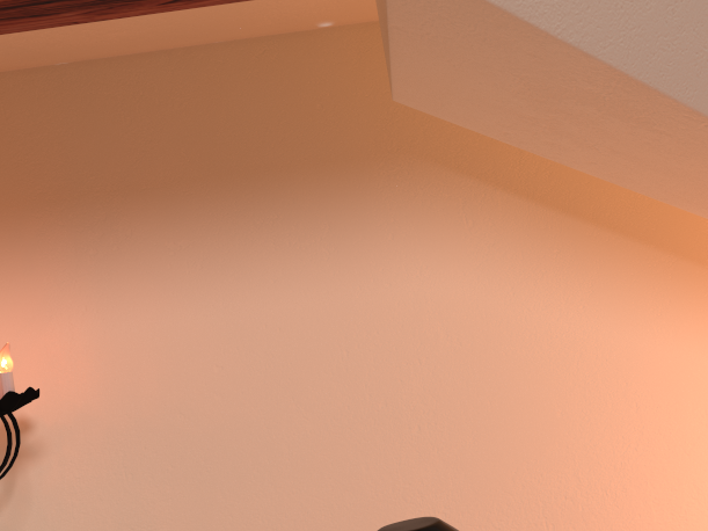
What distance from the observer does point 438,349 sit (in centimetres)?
260

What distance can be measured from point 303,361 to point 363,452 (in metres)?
0.28

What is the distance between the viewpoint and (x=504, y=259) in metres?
2.61

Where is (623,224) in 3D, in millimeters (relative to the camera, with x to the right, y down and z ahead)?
(690, -105, 2609)

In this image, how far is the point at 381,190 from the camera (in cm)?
265

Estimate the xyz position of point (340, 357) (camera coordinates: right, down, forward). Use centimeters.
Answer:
(-4, 24, 261)

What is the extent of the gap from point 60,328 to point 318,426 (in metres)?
0.71

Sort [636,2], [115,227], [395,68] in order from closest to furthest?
[636,2]
[395,68]
[115,227]

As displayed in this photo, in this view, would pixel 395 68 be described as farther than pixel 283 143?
No

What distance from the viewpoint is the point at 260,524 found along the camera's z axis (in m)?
2.59

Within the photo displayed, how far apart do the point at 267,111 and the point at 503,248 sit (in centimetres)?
71

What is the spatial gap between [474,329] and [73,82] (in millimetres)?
1230

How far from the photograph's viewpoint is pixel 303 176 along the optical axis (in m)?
2.67

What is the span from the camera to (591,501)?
2.55m

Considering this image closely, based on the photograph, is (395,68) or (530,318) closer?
(395,68)

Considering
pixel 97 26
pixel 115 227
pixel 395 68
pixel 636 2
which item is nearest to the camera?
pixel 636 2

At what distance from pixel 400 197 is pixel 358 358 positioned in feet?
1.40

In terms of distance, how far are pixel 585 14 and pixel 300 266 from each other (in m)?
1.37

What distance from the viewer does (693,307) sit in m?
2.58

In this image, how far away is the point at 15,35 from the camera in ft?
8.21

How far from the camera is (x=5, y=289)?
2.67 meters

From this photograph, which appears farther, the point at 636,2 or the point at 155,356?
the point at 155,356

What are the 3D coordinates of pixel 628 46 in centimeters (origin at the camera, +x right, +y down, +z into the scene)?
(38, -30, 141)
